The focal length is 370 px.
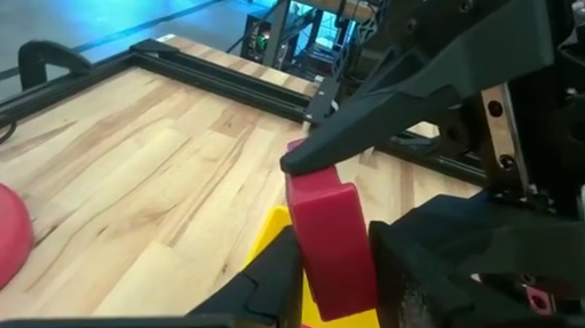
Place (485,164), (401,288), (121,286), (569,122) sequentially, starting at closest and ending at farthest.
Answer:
(401,288)
(569,122)
(485,164)
(121,286)

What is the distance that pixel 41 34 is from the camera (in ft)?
8.219

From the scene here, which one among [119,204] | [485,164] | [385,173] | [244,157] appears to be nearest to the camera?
[485,164]

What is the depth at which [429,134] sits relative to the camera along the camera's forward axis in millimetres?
699

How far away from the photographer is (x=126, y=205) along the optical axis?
14.83 inches

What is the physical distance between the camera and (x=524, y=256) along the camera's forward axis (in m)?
0.115

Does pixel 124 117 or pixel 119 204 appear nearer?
pixel 119 204

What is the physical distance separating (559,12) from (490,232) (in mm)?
69

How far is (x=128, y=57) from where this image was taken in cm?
62.0

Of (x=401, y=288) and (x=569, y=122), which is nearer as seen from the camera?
(x=401, y=288)

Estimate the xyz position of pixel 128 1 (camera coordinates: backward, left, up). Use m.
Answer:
(-3.483, 1.509, 1.499)

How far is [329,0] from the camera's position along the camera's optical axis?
1704mm

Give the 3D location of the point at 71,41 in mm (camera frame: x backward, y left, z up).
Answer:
(-2538, 1483, 822)

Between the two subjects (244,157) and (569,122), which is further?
(244,157)

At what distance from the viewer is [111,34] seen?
278.3 cm

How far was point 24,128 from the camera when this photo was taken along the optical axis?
433mm

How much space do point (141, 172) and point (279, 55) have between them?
188.5 centimetres

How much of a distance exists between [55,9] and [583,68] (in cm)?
359.5

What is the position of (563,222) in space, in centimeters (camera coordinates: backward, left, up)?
(-11.3, -8.6, -1.8)

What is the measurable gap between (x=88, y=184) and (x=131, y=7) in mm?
3543

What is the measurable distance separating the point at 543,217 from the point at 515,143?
27mm

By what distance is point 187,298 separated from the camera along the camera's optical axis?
30.8 cm

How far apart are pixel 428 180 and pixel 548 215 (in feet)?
1.515
